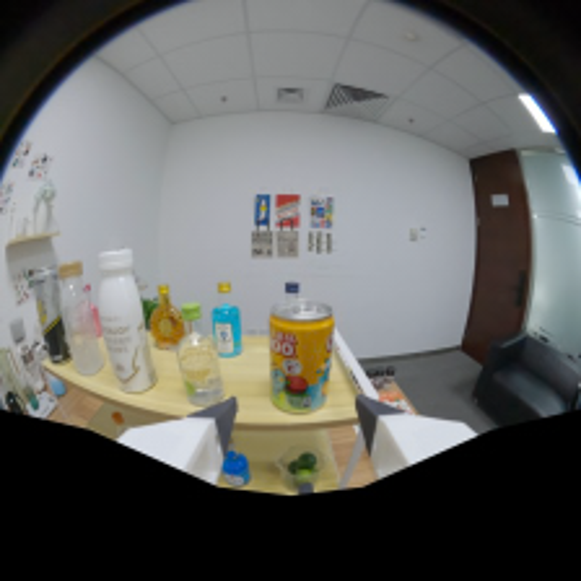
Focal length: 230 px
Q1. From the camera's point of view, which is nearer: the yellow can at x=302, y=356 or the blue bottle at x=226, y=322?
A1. It's the yellow can.

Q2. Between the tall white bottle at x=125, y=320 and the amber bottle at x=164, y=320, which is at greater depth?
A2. Farther: the amber bottle

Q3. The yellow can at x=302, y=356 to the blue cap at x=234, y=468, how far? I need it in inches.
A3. About 7.7 inches apart.

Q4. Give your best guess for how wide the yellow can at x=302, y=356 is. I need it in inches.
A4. Looks like 1.9 inches.

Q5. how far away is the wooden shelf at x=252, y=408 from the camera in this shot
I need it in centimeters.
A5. Around 19.1 centimeters.

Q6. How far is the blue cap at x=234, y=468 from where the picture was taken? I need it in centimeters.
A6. Estimated at 21.4 centimeters.

